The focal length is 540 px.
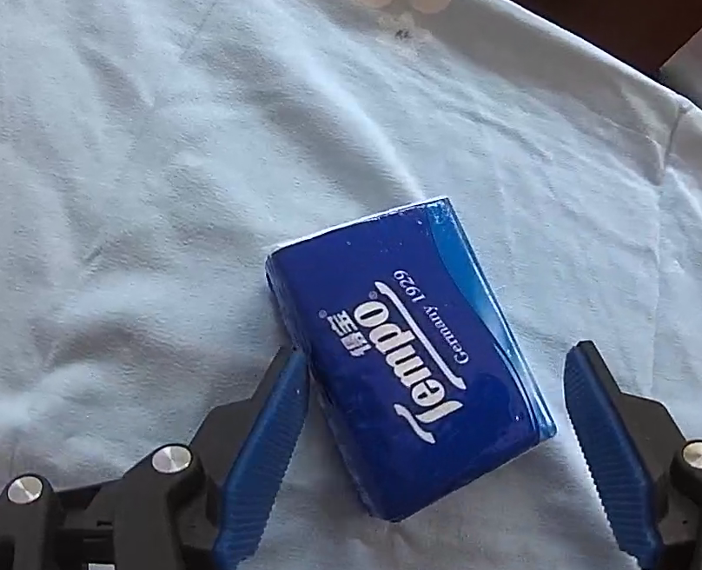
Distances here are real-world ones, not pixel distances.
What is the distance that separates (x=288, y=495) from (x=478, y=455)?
5.1cm

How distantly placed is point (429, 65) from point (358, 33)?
1.22 inches

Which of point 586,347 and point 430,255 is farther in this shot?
point 430,255

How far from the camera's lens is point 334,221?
0.165m

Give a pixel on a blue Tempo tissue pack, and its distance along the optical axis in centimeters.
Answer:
(409,350), 12.9 centimeters

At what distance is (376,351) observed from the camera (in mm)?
127

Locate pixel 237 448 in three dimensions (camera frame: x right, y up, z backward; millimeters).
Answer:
(-20, -28, -87)

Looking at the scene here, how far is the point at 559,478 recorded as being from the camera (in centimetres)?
15.3

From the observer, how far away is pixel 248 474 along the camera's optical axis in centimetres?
8.6

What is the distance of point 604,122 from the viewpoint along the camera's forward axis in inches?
8.14

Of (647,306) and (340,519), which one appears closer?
(340,519)

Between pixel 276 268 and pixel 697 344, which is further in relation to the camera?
pixel 697 344

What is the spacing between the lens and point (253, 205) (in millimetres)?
159

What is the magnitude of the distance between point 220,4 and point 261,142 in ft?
0.208

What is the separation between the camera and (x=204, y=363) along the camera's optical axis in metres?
0.142

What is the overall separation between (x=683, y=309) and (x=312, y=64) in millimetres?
177

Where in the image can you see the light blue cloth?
(55,169)

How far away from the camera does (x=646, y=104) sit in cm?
20.9

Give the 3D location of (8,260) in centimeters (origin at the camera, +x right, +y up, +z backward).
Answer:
(-10.2, 0.4, -13.5)
